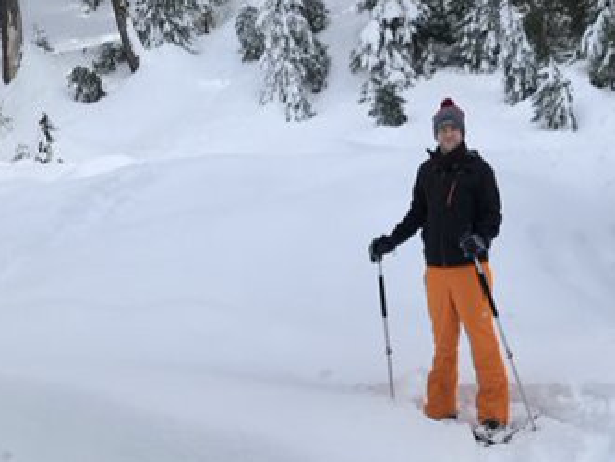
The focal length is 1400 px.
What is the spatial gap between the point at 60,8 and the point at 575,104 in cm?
1937

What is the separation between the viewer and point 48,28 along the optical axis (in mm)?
35193

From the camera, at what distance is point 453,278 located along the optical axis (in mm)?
7737

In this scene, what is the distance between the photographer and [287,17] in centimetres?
2670

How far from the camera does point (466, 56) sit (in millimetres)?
24764

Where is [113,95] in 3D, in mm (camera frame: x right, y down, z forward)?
(-4099, -2945, 30411)

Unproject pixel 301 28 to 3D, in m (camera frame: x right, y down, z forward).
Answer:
(-0.06, -3.89, 26.72)

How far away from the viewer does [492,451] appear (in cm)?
728

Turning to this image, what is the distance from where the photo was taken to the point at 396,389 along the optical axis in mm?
8549

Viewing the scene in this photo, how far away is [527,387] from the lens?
844 cm

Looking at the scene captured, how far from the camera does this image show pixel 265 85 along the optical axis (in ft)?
89.7

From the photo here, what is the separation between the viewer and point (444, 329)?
776cm

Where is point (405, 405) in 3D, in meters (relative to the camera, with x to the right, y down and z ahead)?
(0.57, 0.99, 8.03)
